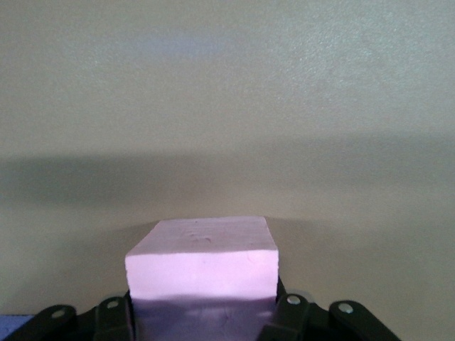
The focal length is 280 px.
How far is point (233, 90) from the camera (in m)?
0.151
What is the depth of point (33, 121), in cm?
15.5
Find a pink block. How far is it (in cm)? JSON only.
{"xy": [202, 275], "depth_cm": 10.6}
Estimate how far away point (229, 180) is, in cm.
16.2
